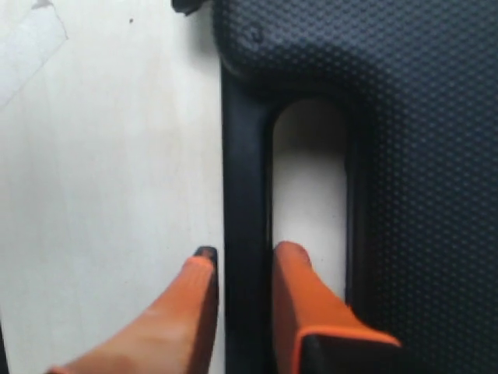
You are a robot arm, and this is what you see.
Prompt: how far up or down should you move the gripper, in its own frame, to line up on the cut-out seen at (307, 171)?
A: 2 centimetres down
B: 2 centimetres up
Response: B

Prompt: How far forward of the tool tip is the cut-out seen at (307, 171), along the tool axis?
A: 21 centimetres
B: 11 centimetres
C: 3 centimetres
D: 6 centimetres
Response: C

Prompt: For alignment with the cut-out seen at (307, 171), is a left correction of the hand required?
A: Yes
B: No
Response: B

